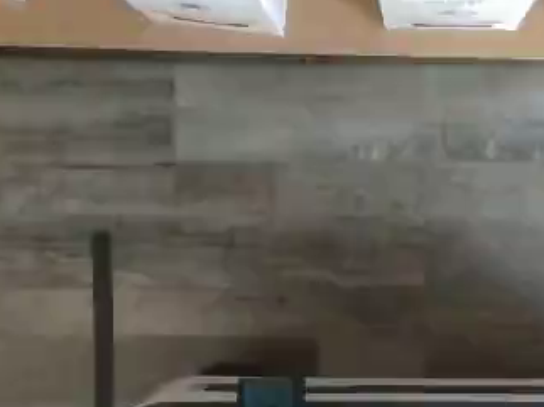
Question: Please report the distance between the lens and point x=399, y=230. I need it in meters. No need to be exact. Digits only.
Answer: 0.99

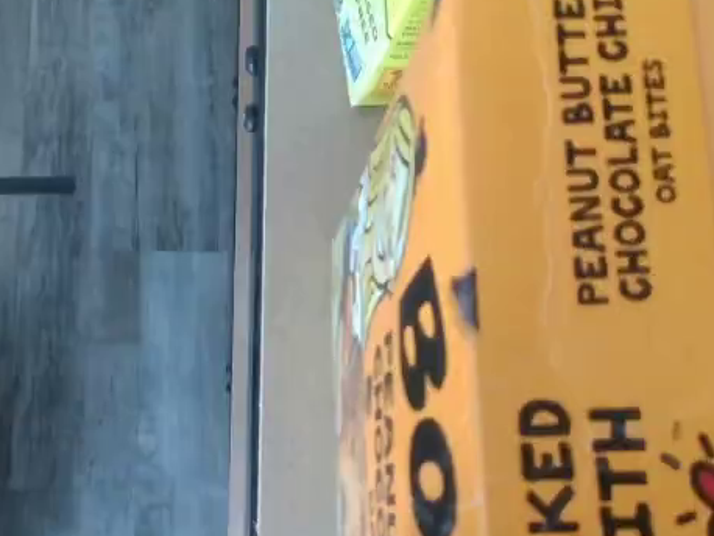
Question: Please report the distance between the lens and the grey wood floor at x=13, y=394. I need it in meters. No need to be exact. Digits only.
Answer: 0.94

